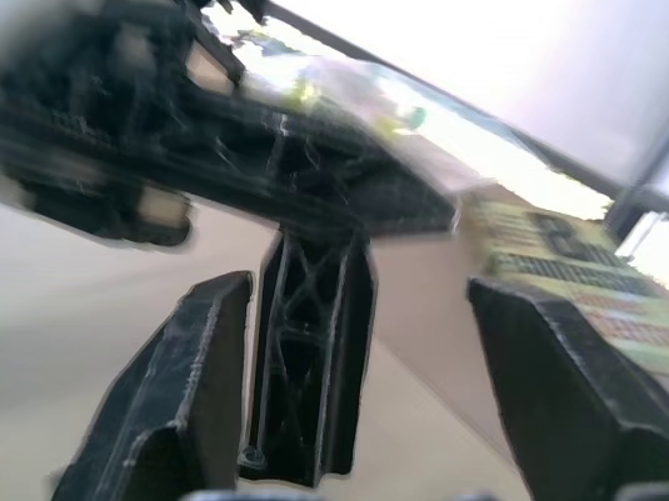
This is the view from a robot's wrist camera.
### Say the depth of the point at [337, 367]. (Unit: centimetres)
10.5

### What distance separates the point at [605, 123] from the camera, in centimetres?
74.4

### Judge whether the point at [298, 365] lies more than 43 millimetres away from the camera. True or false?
true

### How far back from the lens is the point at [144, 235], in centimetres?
12.9

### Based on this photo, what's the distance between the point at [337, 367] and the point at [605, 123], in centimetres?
79.4

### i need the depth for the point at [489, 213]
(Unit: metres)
0.524

